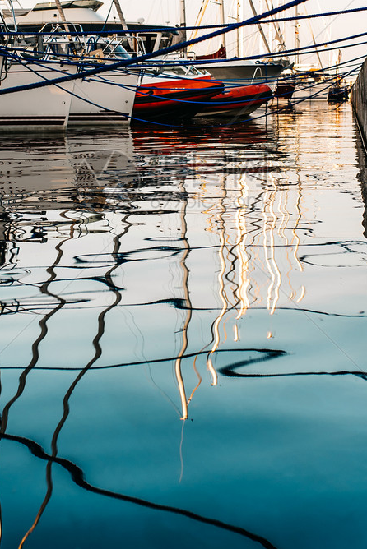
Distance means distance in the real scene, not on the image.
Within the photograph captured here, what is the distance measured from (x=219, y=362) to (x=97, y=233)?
4.11 m

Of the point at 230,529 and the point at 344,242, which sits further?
the point at 344,242

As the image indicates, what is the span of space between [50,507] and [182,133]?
25622 millimetres

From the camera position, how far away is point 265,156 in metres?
18.0

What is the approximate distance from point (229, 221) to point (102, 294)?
11.3 feet

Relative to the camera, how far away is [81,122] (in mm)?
27962

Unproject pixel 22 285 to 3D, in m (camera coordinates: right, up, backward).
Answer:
(-1.06, -0.07, -5.82)

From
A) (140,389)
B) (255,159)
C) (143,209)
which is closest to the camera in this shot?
(140,389)

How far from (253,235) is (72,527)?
544cm

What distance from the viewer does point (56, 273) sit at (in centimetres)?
623

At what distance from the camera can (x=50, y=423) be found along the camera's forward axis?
3.38 metres

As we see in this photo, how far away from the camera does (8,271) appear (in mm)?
6280

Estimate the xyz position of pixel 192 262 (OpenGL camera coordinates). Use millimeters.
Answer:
(64, 92, -6607)

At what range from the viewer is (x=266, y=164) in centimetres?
1586

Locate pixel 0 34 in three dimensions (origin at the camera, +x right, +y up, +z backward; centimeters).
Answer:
(-225, 293, -1050)

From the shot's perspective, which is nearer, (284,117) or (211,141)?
(211,141)

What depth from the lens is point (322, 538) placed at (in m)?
2.50

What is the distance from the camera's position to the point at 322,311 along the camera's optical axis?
5.01 metres

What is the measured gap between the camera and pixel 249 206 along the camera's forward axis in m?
9.91

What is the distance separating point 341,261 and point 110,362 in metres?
2.90

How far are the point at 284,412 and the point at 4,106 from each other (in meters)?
22.2

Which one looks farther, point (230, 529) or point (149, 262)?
point (149, 262)

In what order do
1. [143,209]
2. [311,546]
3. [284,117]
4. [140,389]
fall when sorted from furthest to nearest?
[284,117] > [143,209] > [140,389] > [311,546]
